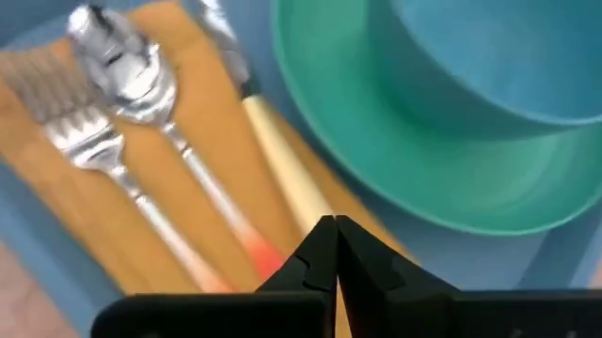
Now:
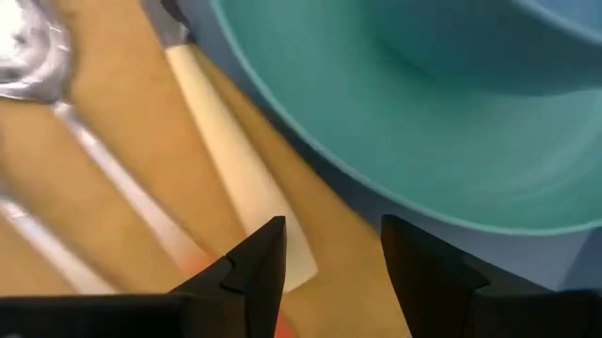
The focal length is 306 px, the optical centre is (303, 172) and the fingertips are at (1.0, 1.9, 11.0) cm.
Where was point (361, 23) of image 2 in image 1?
[376, 79]
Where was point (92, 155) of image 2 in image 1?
[187, 162]
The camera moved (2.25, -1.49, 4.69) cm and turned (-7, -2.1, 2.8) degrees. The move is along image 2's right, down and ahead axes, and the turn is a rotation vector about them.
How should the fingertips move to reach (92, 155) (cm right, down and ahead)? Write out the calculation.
Same point in image 1: (187, 162)
Lens distortion: small
With the camera's turn undone = (187, 162) rotated by (7, 2.1, -2.8) degrees = (197, 130)
Parallax in x = 197 − 92 = 105 px
Pixels from centre = 197 − 303 = -106 px
Depth = (focal length × move right − pixels from centre × move ahead) ÷ parallax = (306 × 2.25 − (-106) × 4.69) ÷ 105 = (688.5 − (-497.14)) ÷ 105 = 1185.64 ÷ 105 = 11.3 cm
Right of the camera = (x − centre x) × depth ÷ focal length = (92 − 303) × 11.3 ÷ 306 = -7.8 cm
Down from the camera = (y − centre y) × depth ÷ focal length = (155 − 172) × 11.3 ÷ 306 = -0.6 cm
Offset = (right, down, depth) − fingertips = (-7.8, -0.6, 11.3) − (1.0, 1.9, 11.0) = (-8.8, -2.5, 0.3) cm
Between the fingers? no
